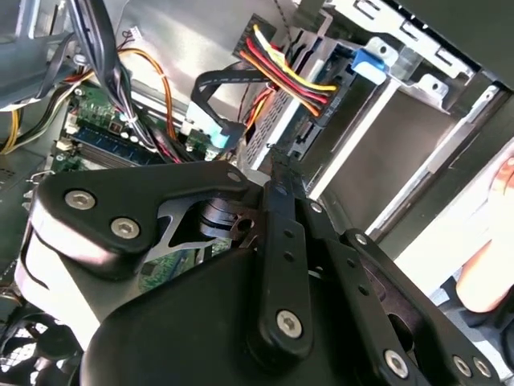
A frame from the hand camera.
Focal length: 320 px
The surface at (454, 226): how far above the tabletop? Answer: roughly 0 mm
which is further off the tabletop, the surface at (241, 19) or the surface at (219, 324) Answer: the surface at (219, 324)
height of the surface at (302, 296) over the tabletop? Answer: roughly 269 mm
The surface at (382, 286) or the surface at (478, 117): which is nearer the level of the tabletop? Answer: the surface at (478, 117)
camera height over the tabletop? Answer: roughly 319 mm
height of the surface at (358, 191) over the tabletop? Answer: roughly 99 mm
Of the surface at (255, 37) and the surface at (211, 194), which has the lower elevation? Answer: the surface at (255, 37)
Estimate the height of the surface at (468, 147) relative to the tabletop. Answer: roughly 175 mm
